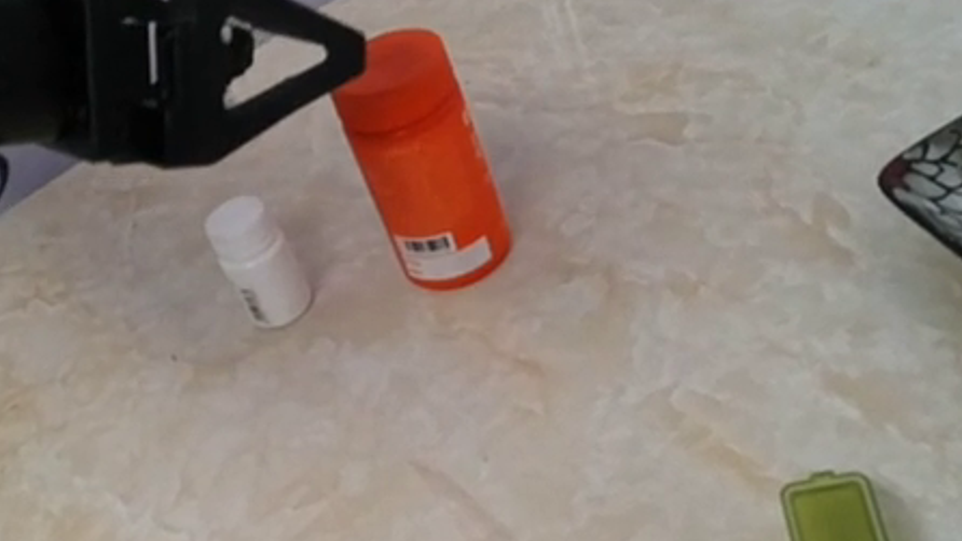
> If every pixel's y is replaced by the image height minus y, which side of the white-capped bottle at (255, 255) does the orange bottle at (404, 115) land on, left or right?
Right.
> Seen from the camera, in which direction would pushing the white-capped bottle at (255, 255) sideways first bring it nearer to the orange bottle at (404, 115): right or left?
Right.
